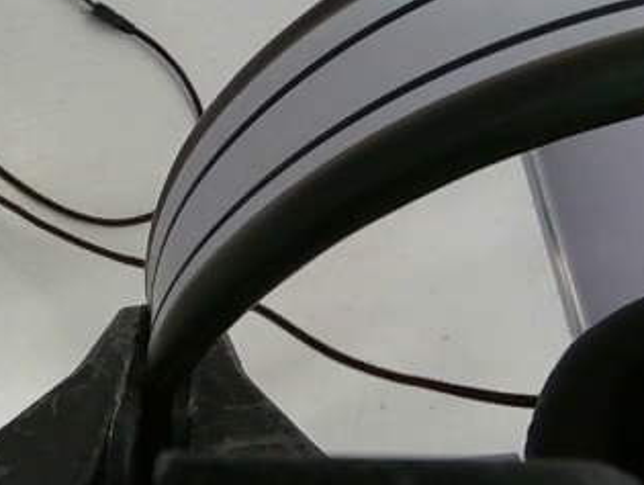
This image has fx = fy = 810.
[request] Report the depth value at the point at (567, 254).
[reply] 30.5 inches
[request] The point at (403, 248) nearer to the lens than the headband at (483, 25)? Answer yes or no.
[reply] No
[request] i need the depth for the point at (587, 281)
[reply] 30.9 inches
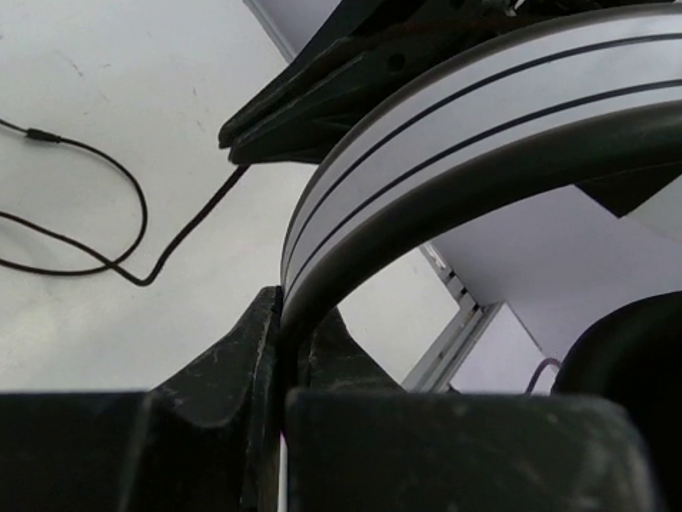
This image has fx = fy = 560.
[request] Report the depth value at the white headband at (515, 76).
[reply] 3.7 inches
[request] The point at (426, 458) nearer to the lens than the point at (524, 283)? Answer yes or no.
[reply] Yes
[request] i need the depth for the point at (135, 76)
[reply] 22.7 inches
